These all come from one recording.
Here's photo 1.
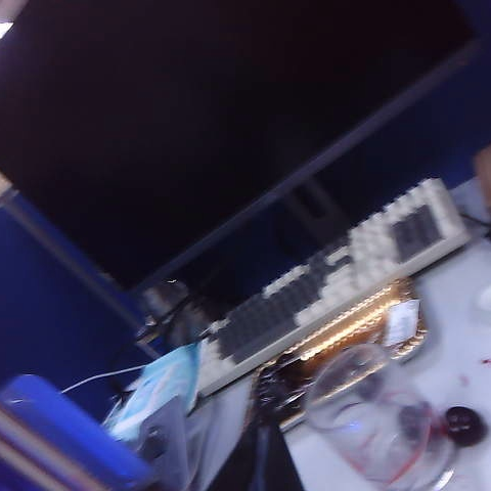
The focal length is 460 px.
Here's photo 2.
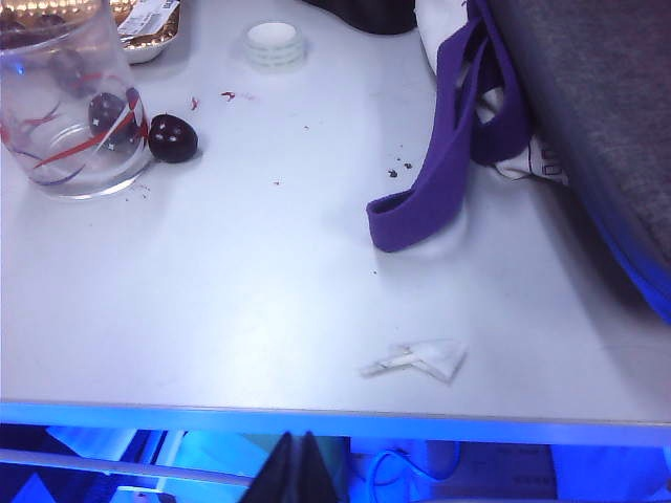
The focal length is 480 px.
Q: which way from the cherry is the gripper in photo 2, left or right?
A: right
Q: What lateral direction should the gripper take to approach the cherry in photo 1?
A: right
